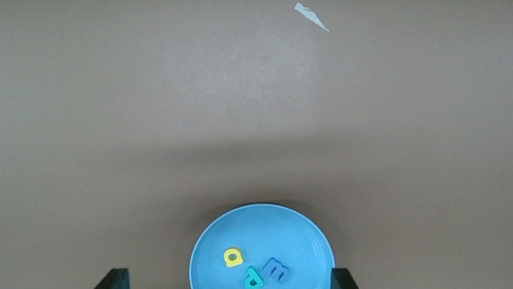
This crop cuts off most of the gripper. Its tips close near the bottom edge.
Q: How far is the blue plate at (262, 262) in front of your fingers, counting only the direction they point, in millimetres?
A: 302 millimetres.
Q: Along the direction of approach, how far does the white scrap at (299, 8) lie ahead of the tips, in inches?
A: 12 inches.
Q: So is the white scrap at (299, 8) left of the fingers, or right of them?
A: Right.
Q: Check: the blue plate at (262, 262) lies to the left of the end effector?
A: No.
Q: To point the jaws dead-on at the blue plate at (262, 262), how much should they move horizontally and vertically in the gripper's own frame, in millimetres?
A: Right by 24 millimetres and down by 126 millimetres.
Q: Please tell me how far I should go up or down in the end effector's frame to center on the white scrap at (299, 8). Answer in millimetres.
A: Up by 215 millimetres.
